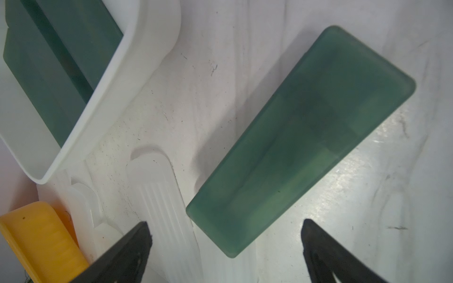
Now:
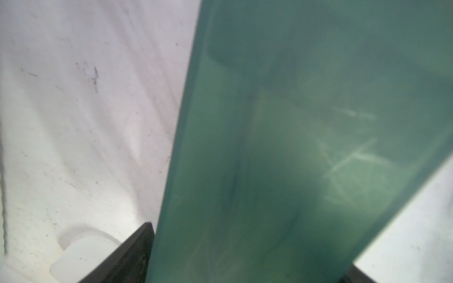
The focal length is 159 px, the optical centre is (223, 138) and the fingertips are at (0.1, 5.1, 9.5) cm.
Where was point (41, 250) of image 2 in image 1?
[116, 155]
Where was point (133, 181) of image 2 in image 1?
[203, 127]
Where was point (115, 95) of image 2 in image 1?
[219, 80]
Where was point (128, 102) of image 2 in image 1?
[224, 85]
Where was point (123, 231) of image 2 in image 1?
[178, 158]
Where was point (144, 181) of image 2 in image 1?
[209, 130]
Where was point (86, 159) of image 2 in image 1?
[184, 106]
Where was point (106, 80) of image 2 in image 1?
[219, 72]
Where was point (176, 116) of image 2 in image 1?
[244, 100]
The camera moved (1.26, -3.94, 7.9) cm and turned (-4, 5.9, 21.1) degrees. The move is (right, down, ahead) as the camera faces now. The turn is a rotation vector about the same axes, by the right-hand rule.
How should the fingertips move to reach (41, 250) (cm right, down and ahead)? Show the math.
In image 1: (116, 155)
Lens distortion: small
Corrected for the turn = (116, 155) rotated by (4, -5.9, -21.1) degrees = (105, 188)
Disparity in x = 105 - 41 = 64 px
Pixels from centre = 105 - 223 = -118 px
Depth = (focal length * move right - pixels from centre * move ahead) / disparity = (159 * 1.26 - (-118) * 7.9) / 64 = (200.34 - (-932.2)) / 64 = 1132.54 / 64 = 17.7 cm
Right of the camera: about -20.3 cm
Down from the camera: about 11.6 cm
From the fingertips = (right, down, depth) - fingertips = (-20.3, 11.6, 17.7) - (0.1, 5.1, 9.5) = (-20.4, 6.5, 8.2) cm
Between the fingers? no
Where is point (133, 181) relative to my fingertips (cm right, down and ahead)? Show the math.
In image 1: (203, 127)
Lens distortion: small
Corrected for the turn = (203, 127) rotated by (4, -5.9, -21.1) degrees = (182, 127)
Disparity in y = 127 - 181 = -54 px
Pixels from centre = 127 - 138 = -11 px
Depth = (focal length * move down - pixels from centre * move ahead) / disparity = (159 * (-3.94) - (-11) * 7.9) / (-54) = (-626.46 - (-86.9)) / (-54) = -539.56 / (-54) = 10.0 cm
Right of the camera: about -5.7 cm
Down from the camera: about 2.5 cm
From the fingertips = (right, down, depth) - fingertips = (-5.7, 2.5, 10.0) - (0.1, 5.1, 9.5) = (-5.8, -2.6, 0.5) cm
Between the fingers? no
